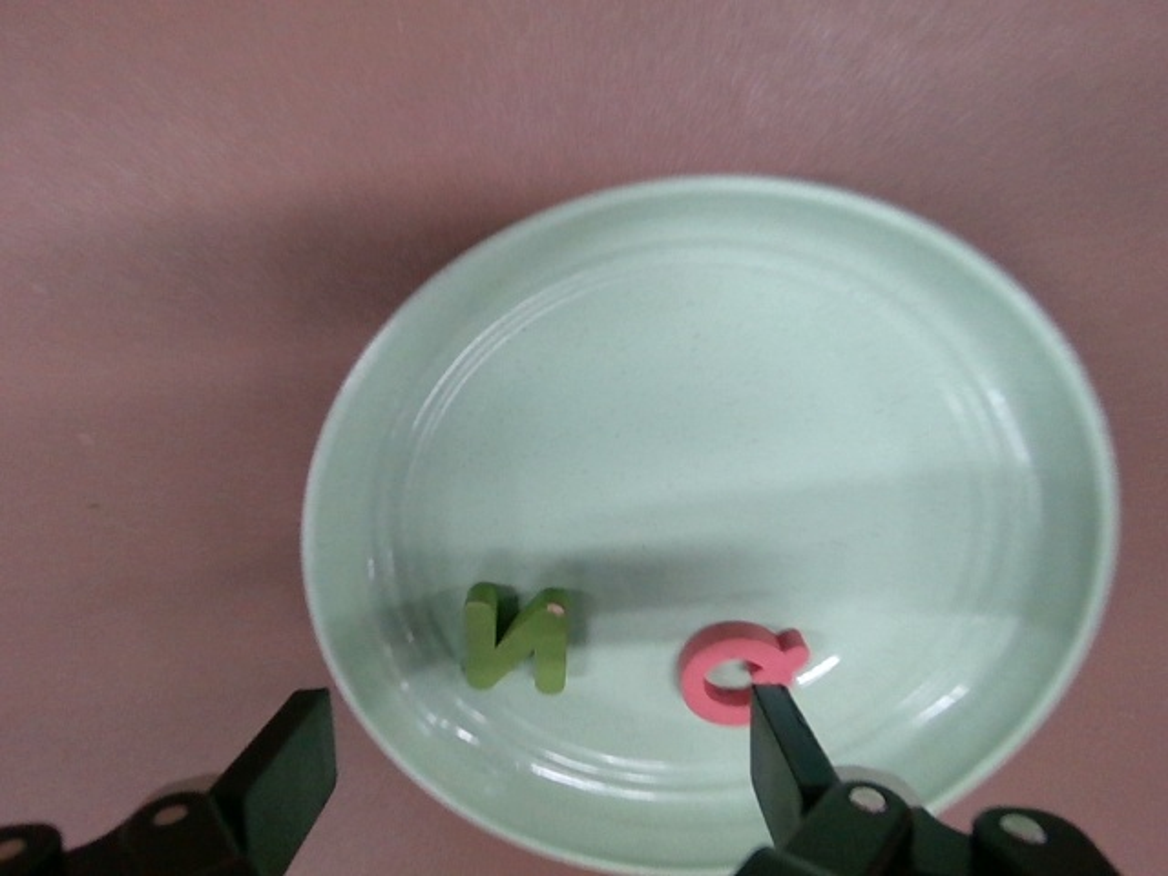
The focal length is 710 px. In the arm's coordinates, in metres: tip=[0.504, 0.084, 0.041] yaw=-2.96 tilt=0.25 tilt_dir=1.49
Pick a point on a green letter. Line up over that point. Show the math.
Green letter: at (519, 637)
Going straight down, the gripper lands at: (555, 617)
Gap right in the picture: about -0.010 m
Gap up in the picture: about -0.007 m
Picture right, in the arm's axes = (cos(yaw), sin(yaw)) = (cos(-2.96), sin(-2.96)) = (-0.984, -0.181)
Picture up, in the arm's axes = (-sin(yaw), cos(yaw)) = (0.181, -0.984)
Move = gap right * picture right + gap up * picture up = -0.010 * (-0.984, -0.181) + (-0.007) * (0.181, -0.984) = (0.009, 0.009) m
New position = tip + move = (0.504, 0.084) + (0.009, 0.009) = (0.513, 0.093) m
Distance to move = sqrt(0.009^2 + 0.009^2) = 0.013 m
Lined up before the move (within 0.02 m)? 0.013 < 0.02, so yes
